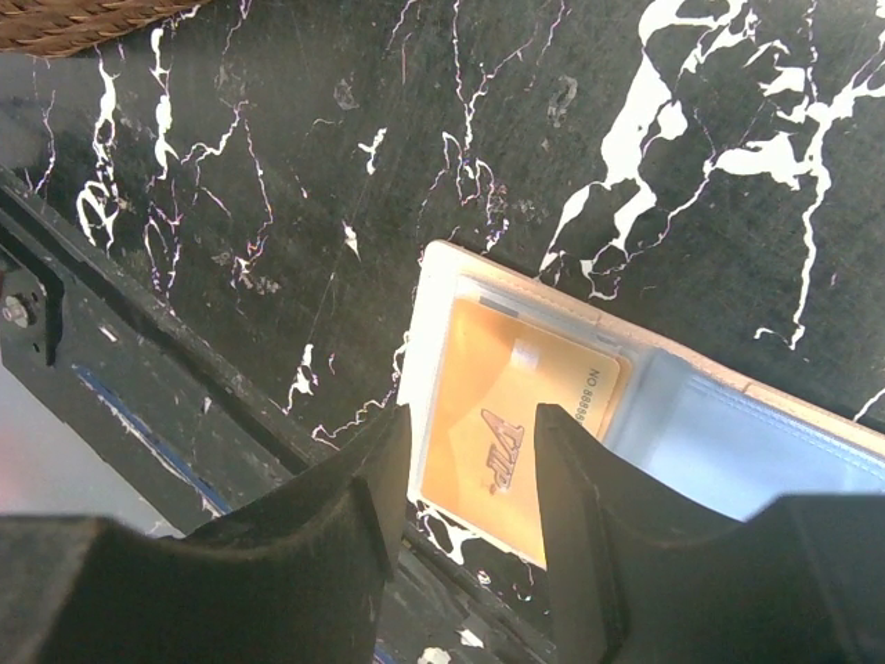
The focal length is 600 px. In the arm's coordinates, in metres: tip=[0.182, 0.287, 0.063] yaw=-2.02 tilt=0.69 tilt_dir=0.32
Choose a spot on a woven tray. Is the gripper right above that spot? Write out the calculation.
Woven tray: at (53, 28)
Going straight down, the gripper lands at: (518, 351)
Offset right in the image ≈ -0.158 m
Offset up in the image ≈ 0.094 m
Image right, in the arm's axes = (cos(yaw), sin(yaw)) = (cos(-2.02), sin(-2.02)) = (-0.434, -0.901)
Image up, in the arm's axes = (-sin(yaw), cos(yaw)) = (0.901, -0.434)
Move = offset right · image right + offset up · image up = -0.158 · (-0.434, -0.901) + 0.094 · (0.901, -0.434) = (0.153, 0.102) m
New position = tip + move = (0.182, 0.287) + (0.153, 0.102) = (0.335, 0.389) m
Distance to move = √(0.153² + 0.102²) = 0.184 m
Lined up (within 0.02 m)? 0.184 ≥ 0.02, so no
